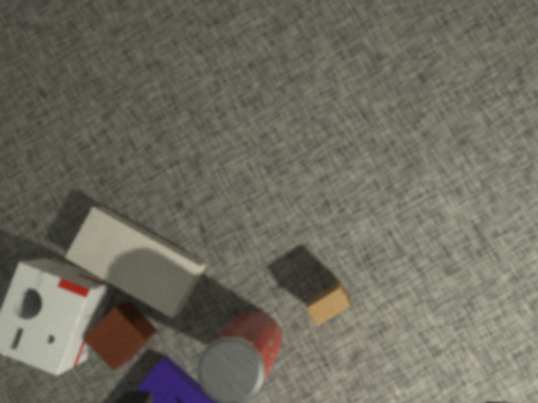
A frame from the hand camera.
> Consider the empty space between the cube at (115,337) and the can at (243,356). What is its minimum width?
0.071 m
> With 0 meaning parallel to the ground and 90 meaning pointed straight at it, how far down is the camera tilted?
83 degrees
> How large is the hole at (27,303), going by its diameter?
0.028 m
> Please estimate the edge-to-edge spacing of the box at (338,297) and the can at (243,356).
0.039 m
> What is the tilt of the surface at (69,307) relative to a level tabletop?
0 degrees
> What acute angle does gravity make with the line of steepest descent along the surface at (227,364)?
90 degrees
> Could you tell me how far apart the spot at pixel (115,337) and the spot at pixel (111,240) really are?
0.091 m
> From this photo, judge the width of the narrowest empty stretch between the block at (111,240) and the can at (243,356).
0.051 m
